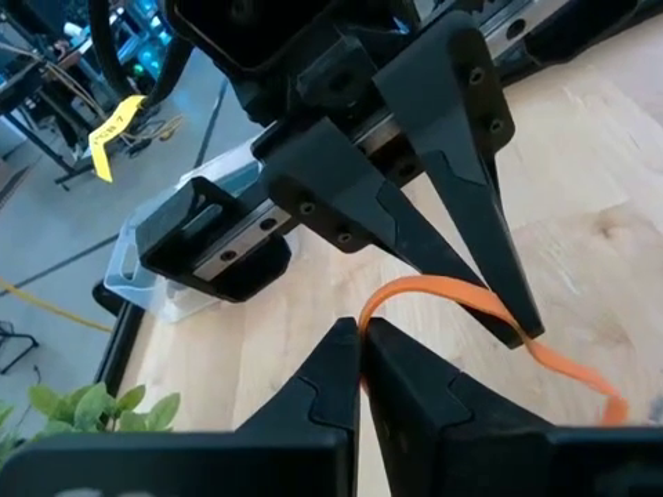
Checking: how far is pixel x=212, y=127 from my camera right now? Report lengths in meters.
approximately 3.31 m
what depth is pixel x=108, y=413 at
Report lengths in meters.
approximately 0.27 m
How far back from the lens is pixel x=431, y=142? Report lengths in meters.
approximately 0.12 m
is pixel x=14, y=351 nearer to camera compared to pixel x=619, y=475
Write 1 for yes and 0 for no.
0
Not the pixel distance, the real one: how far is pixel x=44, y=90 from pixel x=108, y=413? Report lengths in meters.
approximately 4.28 m
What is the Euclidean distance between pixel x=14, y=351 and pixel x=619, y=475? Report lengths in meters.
approximately 3.15 m
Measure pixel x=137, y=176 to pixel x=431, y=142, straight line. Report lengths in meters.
approximately 3.70 m
